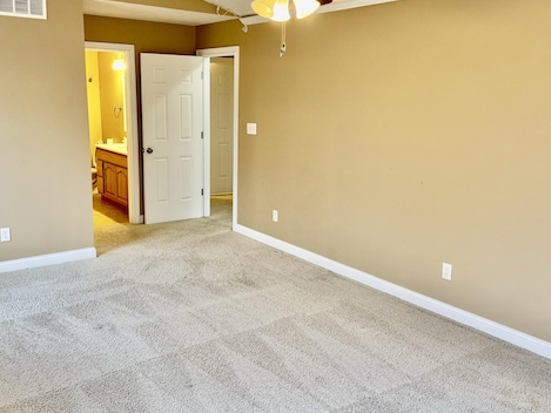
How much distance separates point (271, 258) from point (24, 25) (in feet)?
9.96

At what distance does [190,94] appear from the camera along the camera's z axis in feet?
19.1

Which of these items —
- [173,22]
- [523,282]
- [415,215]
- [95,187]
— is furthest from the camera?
[95,187]

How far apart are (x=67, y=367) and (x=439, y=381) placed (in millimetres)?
2122

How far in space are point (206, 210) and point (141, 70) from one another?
1928 mm

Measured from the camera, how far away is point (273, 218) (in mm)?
5123

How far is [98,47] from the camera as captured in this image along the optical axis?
16.8ft

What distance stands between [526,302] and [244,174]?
3.12 m

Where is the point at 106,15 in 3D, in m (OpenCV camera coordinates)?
(-1.86, -2.10, 5.11)

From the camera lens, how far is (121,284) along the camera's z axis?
13.2ft

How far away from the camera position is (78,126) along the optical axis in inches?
168

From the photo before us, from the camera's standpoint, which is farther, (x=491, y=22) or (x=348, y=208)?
(x=348, y=208)

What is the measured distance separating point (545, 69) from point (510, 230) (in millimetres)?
1002

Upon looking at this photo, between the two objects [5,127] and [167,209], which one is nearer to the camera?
[5,127]

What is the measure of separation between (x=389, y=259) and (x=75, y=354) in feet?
7.97

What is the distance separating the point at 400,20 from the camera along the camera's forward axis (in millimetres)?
3579

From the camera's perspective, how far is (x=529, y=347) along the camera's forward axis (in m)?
3.18

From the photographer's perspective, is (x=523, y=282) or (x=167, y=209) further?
(x=167, y=209)

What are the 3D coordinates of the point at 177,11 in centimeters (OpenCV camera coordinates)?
(-99, -200, 478)

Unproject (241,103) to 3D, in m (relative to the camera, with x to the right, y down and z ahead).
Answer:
(-0.38, -1.14, 5.28)

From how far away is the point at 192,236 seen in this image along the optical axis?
5405mm

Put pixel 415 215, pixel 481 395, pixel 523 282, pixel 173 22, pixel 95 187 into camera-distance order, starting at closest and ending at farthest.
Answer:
1. pixel 481 395
2. pixel 523 282
3. pixel 415 215
4. pixel 173 22
5. pixel 95 187

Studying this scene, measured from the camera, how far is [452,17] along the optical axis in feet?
10.7
